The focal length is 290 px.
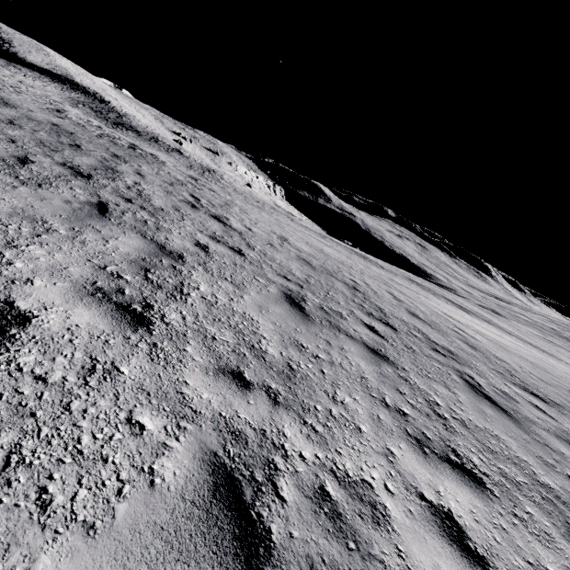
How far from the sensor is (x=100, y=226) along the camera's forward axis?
16.3 ft

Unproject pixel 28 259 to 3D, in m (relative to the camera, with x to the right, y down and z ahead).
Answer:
(-2.88, -0.28, 3.33)

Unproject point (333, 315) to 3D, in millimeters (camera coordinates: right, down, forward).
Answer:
(1004, 643, 6065)

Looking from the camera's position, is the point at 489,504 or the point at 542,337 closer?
the point at 489,504

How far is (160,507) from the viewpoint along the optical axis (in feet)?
5.56

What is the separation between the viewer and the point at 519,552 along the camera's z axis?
2.56 metres

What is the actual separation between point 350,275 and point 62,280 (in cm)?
934

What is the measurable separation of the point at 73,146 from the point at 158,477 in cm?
1101

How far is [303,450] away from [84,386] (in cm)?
183

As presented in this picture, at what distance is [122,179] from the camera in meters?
8.49

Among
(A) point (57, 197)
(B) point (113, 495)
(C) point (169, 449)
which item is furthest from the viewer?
(A) point (57, 197)

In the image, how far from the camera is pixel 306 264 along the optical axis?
30.7 ft

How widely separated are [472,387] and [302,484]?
16.8ft

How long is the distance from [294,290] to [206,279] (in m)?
2.17

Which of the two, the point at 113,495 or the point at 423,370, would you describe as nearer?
the point at 113,495

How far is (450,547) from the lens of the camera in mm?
2299

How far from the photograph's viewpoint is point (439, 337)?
8345 millimetres

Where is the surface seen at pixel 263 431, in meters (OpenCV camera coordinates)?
(-0.19, 1.28, 2.55)

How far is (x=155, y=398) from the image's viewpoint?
7.80 ft

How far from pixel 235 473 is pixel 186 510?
425mm

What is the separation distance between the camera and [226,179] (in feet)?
215

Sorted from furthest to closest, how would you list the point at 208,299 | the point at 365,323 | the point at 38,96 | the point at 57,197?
the point at 38,96
the point at 365,323
the point at 57,197
the point at 208,299
